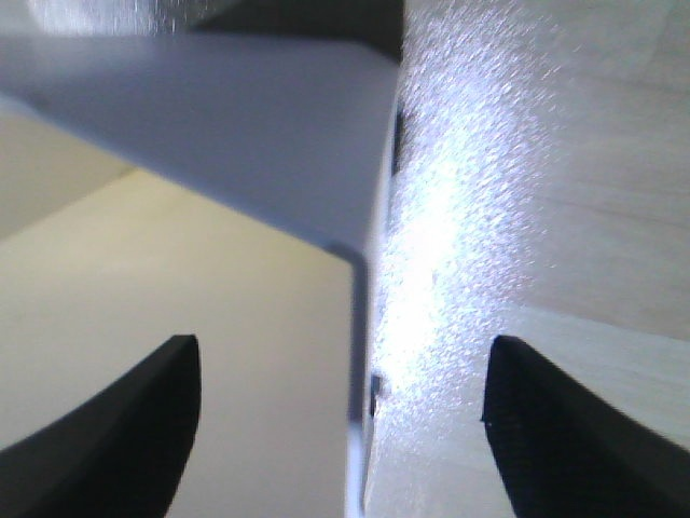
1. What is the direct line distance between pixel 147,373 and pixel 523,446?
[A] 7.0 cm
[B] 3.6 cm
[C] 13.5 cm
A
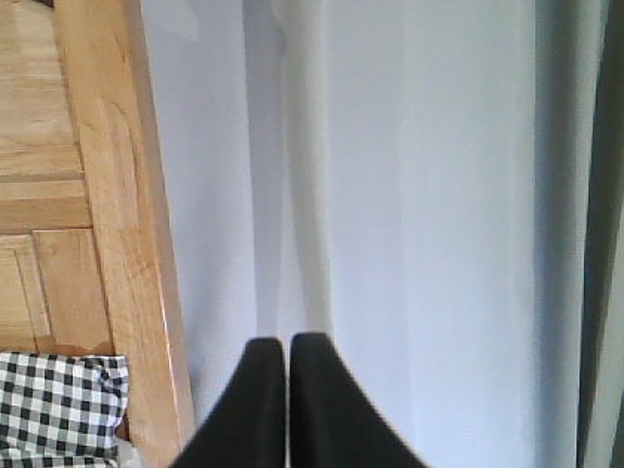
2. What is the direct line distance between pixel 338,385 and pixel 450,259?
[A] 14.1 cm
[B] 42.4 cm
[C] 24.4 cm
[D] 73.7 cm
D
